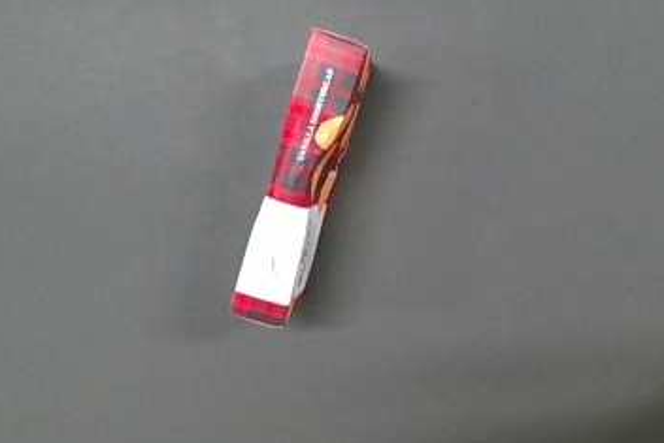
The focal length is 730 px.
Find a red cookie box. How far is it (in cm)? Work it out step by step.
Position in the image: (300, 178)
Edge pixels: (259, 322), (345, 37)
Span in pixels = sqrt((345 - 259)**2 + (322 - 37)**2) = 298 px
Actual span ~ 21.0 cm
Distance = focal length * actual span / span in pixels = 730 * 21.0 / 298 = 51.4 cm
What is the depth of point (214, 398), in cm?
65.1
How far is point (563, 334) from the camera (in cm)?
64.3
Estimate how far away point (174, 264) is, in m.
0.628
